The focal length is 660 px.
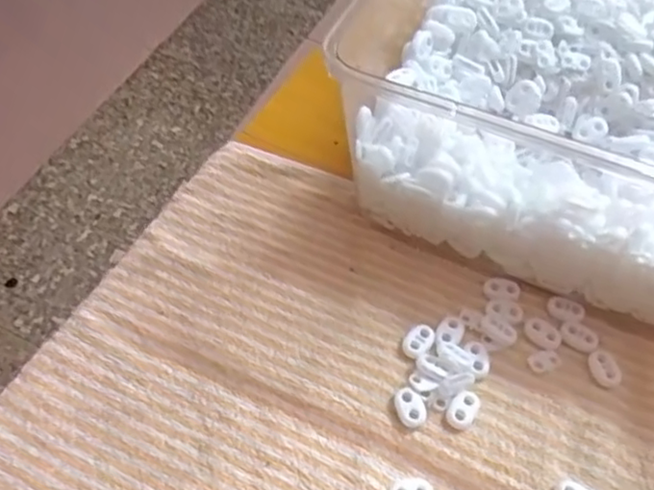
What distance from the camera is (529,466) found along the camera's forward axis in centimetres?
35.2

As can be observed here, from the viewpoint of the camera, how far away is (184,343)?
1.265 feet

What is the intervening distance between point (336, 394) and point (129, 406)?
114mm

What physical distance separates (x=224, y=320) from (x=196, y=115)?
89.2 centimetres

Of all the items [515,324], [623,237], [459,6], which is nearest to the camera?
[623,237]

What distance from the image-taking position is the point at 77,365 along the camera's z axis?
1.242ft

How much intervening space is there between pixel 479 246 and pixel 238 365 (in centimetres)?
15.7

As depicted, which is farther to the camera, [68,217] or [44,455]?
[68,217]

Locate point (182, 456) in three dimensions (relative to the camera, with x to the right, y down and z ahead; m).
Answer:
(-0.076, 0.112, 0.348)

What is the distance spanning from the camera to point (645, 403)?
1.210 ft

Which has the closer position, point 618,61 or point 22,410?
point 22,410

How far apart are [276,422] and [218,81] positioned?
99.5 centimetres

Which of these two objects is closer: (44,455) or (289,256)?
(44,455)

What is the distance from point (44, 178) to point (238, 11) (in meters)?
0.553

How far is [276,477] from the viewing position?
34.4 cm

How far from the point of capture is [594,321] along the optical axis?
39.7cm

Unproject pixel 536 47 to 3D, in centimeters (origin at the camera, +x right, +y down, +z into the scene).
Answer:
(13.7, -13.0, 43.5)

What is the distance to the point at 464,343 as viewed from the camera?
1.269 ft

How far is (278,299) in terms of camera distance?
403mm

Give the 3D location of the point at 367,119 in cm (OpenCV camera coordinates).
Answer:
(2.4, -7.3, 38.3)

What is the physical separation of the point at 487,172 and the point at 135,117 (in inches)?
37.42

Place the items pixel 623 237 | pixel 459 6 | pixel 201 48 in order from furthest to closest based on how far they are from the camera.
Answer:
pixel 201 48 → pixel 459 6 → pixel 623 237

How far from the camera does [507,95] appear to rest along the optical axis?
435 mm
